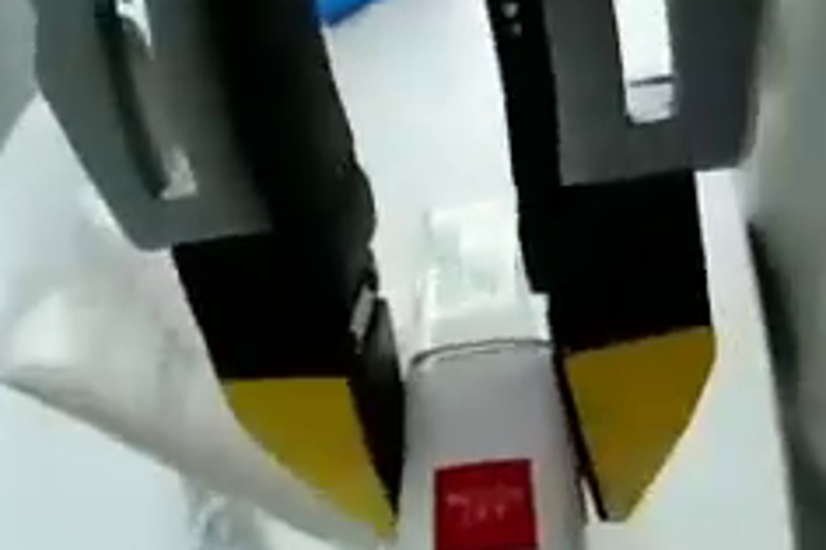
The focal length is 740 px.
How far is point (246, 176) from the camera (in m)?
0.084
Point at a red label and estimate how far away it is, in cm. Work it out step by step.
Location: (484, 499)
Opposite edges: (435, 513), (532, 504)
Size in pixels = √((532 − 435)² + (513 − 504)²) = 97 px
Real size ≈ 1.5 cm
Depth = focal length × real size / size in pixels = 740 × 1.5 / 97 = 11.4 cm
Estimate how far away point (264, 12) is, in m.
0.076
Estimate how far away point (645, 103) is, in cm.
8.1
